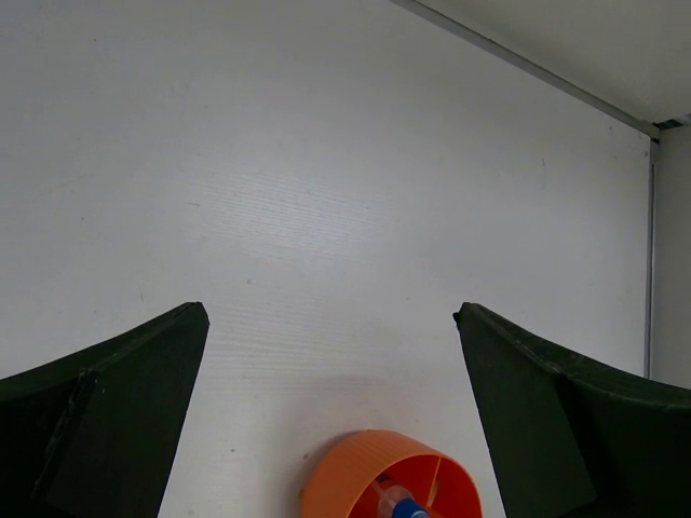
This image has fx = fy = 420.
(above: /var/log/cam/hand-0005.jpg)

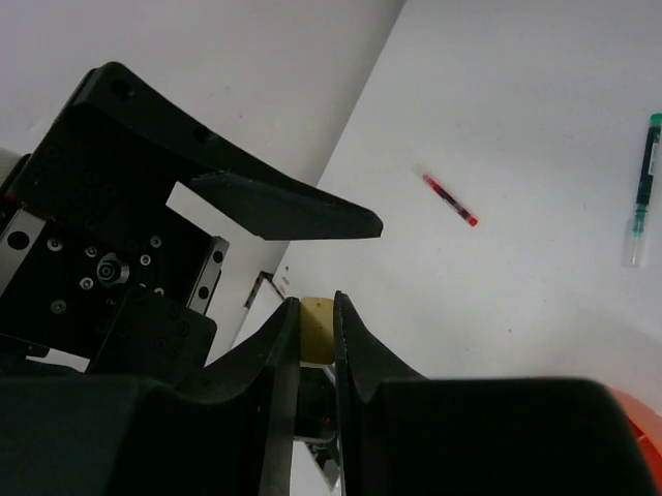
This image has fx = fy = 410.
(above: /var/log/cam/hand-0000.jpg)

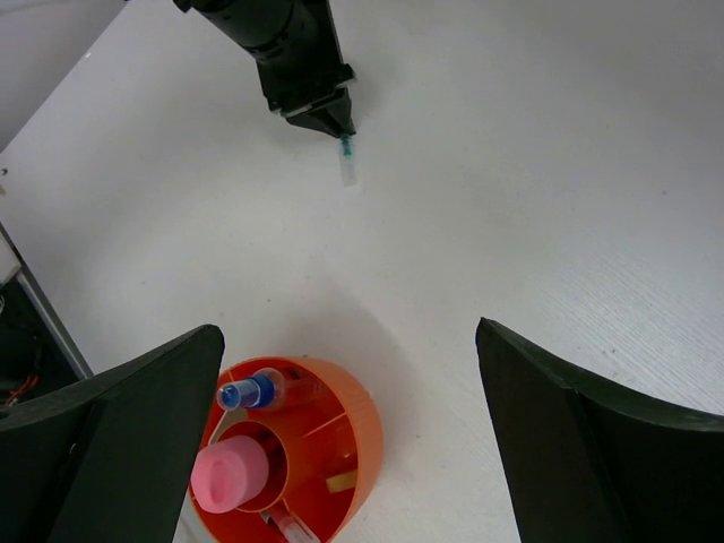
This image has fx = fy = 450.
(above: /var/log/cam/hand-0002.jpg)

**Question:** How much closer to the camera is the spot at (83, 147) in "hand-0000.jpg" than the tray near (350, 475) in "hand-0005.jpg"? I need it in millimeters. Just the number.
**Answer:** 184

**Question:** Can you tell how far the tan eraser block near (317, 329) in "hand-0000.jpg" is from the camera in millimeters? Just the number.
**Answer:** 131

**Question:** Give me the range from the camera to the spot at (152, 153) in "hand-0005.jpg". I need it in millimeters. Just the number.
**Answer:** 348

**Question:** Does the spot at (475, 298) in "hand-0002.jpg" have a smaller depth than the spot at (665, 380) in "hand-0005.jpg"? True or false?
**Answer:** true

